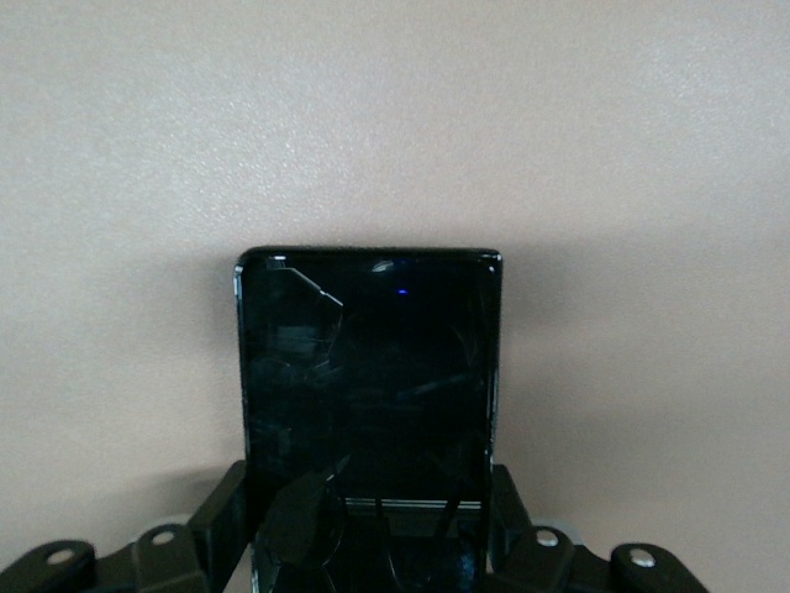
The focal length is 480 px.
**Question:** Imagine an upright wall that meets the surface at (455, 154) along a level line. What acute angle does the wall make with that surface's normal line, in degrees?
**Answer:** Approximately 0 deg

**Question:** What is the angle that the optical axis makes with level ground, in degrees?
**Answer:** Approximately 80 deg

